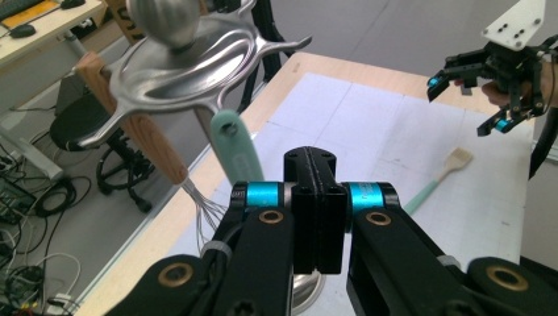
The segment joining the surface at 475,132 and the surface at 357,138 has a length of 228mm.
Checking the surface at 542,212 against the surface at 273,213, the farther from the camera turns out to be the surface at 542,212.
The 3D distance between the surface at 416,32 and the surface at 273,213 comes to 2106mm.
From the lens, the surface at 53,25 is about 1190mm away.
